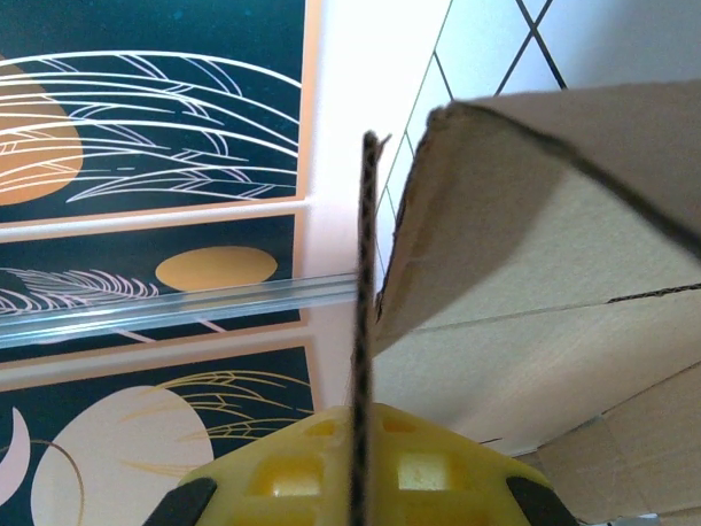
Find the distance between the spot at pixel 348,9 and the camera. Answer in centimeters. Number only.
33

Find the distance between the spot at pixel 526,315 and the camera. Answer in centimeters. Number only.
11

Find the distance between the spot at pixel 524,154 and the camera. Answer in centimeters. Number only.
7

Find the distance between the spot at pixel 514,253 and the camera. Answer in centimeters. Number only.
8

